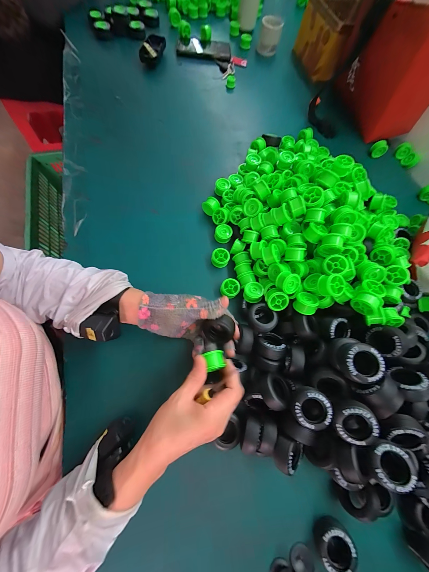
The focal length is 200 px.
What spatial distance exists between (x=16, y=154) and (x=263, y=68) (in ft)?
5.549

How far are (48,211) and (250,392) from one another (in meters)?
1.041

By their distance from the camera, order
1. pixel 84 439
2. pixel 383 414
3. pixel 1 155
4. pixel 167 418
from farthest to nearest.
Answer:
1. pixel 1 155
2. pixel 84 439
3. pixel 383 414
4. pixel 167 418

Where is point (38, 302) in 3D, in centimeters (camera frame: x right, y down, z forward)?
(-26.2, 2.4, 29.3)

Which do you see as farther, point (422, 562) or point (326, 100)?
point (326, 100)

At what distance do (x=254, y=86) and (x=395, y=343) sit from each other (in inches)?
35.63

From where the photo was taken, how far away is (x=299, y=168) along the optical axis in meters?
0.407

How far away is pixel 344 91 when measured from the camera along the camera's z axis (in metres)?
0.551

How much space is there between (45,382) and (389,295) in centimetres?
53.8

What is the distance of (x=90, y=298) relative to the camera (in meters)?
0.285

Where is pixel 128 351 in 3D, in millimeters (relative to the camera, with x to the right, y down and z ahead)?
(-151, 116, 346)

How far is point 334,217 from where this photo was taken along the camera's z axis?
33.1cm

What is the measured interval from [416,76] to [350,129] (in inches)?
7.11

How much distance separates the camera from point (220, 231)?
1.321 feet

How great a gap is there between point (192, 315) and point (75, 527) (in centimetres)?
24.9

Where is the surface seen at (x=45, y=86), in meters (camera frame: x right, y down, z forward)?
(-0.720, -0.848, 0.838)

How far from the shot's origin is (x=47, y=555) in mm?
198

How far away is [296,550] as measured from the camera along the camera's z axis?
0.905 ft

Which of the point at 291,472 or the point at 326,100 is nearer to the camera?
the point at 291,472

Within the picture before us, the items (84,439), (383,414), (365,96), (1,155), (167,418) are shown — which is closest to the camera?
(167,418)

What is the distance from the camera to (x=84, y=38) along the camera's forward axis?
2.202ft

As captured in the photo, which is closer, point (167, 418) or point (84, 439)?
point (167, 418)

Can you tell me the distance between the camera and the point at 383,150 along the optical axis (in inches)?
21.13
